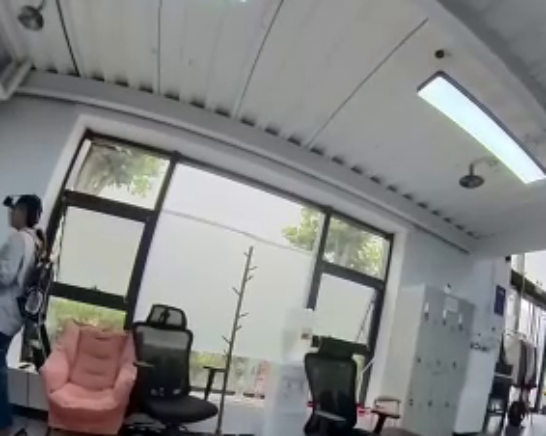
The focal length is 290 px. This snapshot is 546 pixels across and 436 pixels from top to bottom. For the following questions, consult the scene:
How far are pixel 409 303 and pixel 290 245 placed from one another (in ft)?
4.714

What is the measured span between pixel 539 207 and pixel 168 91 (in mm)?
3856

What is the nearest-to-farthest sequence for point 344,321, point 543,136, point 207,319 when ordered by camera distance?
point 543,136 → point 207,319 → point 344,321

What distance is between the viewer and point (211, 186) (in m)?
3.185

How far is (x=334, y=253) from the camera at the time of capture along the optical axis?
3.307m

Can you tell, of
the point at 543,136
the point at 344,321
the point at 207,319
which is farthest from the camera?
the point at 344,321

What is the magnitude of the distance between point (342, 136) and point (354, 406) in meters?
2.379

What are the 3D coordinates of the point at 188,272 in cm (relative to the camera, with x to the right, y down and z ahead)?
(-83.1, 50.0, 281.4)

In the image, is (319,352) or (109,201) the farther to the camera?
(109,201)

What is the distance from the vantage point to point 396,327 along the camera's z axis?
2757 millimetres

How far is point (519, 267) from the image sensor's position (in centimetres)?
397.3

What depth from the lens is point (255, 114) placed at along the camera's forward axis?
9.339 ft

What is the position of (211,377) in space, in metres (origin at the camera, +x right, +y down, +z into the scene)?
(-0.516, 1.173, 1.994)

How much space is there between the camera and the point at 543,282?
154.90 inches

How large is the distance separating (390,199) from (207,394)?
2751mm

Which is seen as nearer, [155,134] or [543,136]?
[543,136]

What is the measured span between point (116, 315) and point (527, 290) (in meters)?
6.027

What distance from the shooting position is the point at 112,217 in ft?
9.223

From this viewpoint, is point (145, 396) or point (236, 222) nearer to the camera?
point (145, 396)

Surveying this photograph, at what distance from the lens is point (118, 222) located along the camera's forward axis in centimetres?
280.6

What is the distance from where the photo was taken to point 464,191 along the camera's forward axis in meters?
2.826

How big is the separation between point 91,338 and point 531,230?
15.300 ft

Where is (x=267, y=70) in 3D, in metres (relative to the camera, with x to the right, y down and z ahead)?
(-0.066, -1.141, 2.321)
